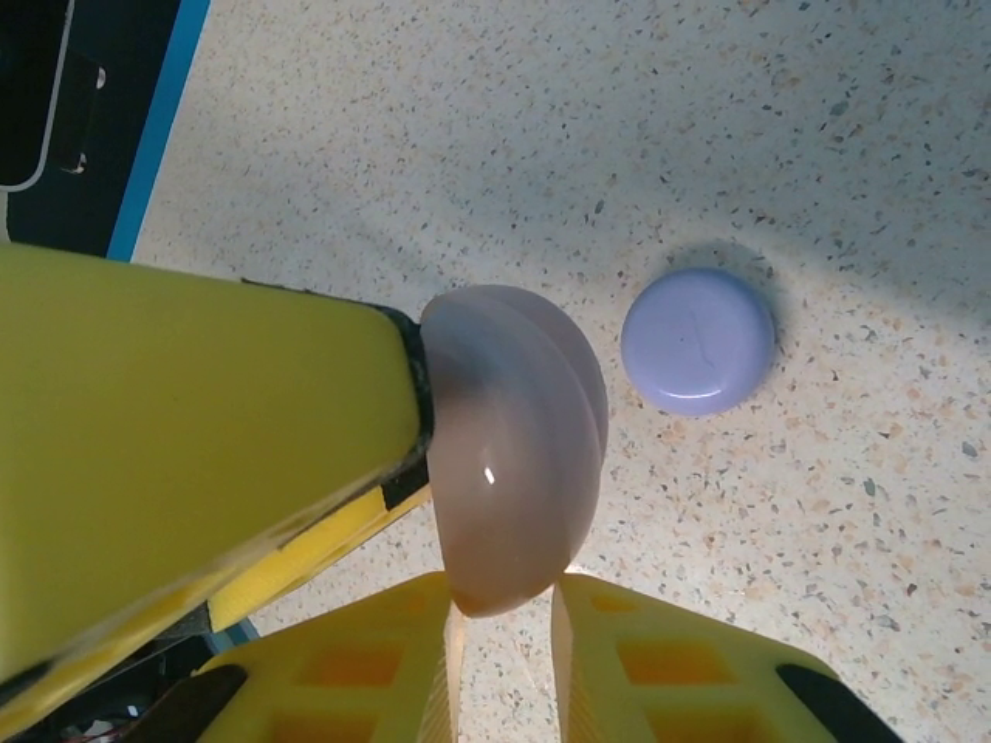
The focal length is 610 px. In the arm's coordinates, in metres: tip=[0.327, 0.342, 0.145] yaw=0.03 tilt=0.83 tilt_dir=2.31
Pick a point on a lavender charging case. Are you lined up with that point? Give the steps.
Lavender charging case: at (697, 341)
Going straight down, the gripper lands at: (741, 525)
Error right in the picture ~ -0.004 m
Error up in the picture ~ 0.059 m
Picture right, in the arm's axes = (cos(yaw), sin(yaw)) = (cos(0.03), sin(0.03)) = (1.000, 0.030)
Picture up, in the arm's axes = (-sin(yaw), cos(yaw)) = (-0.030, 1.000)
Move = error right * picture right + error up * picture up = -0.004 * (1.000, 0.030) + 0.059 * (-0.030, 1.000) = (-0.006, 0.059) m
Target = tip + move = (0.327, 0.342) + (-0.006, 0.059) = (0.321, 0.401) m
Distance to move = sqrt((-0.006)**2 + 0.059**2) = 0.059 m
Lined up (within 0.02 m)? 0.059 >= 0.02, so no
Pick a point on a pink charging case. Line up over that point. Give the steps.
Pink charging case: at (511, 449)
Going straight down, the gripper lands at: (741, 525)
Error right in the picture ~ 0.011 m (measured in the arm's xy plane; from this camera angle, the point appears left of the landing spot)
Error up in the picture ~ 0.024 m
Picture right, in the arm's axes = (cos(yaw), sin(yaw)) = (cos(0.03), sin(0.03)) = (1.000, 0.030)
Picture up, in the arm's axes = (-sin(yaw), cos(yaw)) = (-0.030, 1.000)
Move = error right * picture right + error up * picture up = 0.011 * (1.000, 0.030) + 0.024 * (-0.030, 1.000) = (0.010, 0.024) m
Target = tip + move = (0.327, 0.342) + (0.010, 0.024) = (0.337, 0.366) m
Distance to move = sqrt(0.010**2 + 0.024**2) = 0.026 m
Lined up before the move (within 0.02 m)? 0.026 >= 0.02, so no
